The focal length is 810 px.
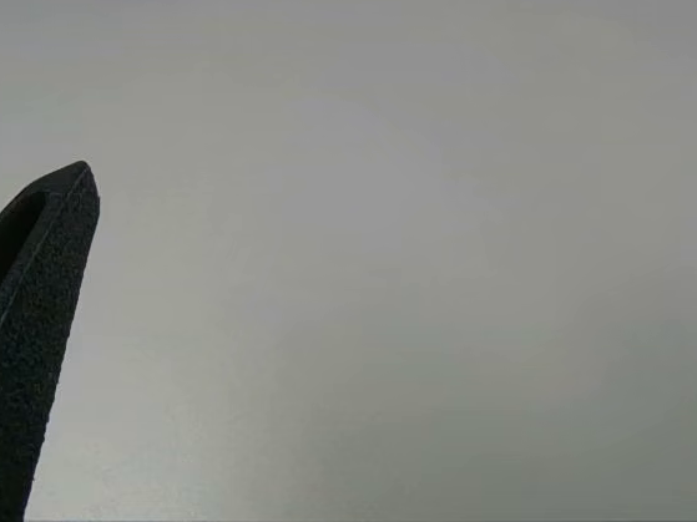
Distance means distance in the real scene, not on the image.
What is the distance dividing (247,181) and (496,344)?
0.124 meters

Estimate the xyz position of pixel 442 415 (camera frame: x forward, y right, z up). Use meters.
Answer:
(0.261, 0.030, -0.049)

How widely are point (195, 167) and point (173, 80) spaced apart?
6.3 centimetres

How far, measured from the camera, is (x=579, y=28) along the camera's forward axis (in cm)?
39.2

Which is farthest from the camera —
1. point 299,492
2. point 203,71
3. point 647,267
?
point 203,71

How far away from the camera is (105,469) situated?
0.254 metres

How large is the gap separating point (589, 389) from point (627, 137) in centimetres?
12.9

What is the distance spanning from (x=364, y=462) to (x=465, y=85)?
189mm

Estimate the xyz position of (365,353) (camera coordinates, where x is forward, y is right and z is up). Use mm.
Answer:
(276, 6, -31)

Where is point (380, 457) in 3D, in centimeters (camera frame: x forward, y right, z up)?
(25.3, 1.0, -6.0)

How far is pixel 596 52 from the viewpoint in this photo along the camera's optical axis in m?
0.380

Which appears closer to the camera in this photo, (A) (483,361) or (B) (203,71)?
(A) (483,361)

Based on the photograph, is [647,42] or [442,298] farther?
[647,42]

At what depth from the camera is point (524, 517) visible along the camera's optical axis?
0.239 metres

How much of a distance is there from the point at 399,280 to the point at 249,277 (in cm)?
5.5

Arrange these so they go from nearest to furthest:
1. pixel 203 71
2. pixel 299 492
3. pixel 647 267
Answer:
pixel 299 492, pixel 647 267, pixel 203 71

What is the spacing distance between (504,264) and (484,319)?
0.088ft

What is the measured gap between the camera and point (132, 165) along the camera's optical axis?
1.119ft

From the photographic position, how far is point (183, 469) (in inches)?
9.95

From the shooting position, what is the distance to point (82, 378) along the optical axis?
0.895ft

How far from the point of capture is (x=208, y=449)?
257 millimetres

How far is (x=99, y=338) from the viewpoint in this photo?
0.284 metres

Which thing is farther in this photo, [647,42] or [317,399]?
[647,42]
